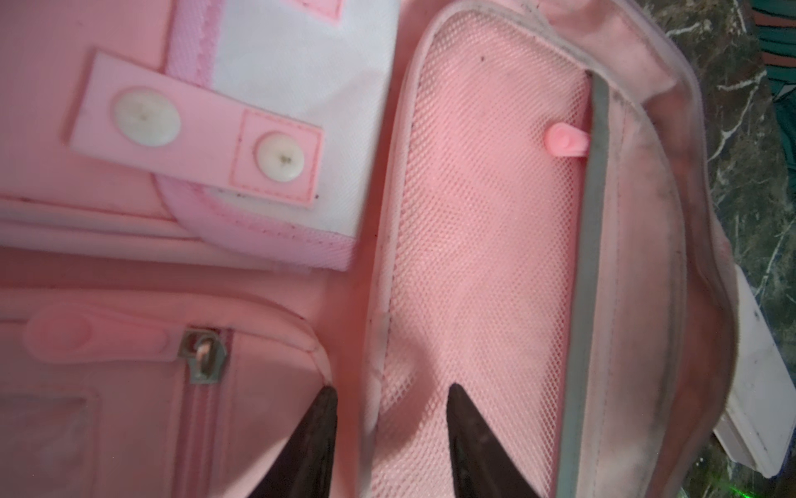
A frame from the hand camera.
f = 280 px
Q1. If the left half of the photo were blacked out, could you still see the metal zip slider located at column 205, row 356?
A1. no

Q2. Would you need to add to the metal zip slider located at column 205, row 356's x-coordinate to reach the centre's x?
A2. yes

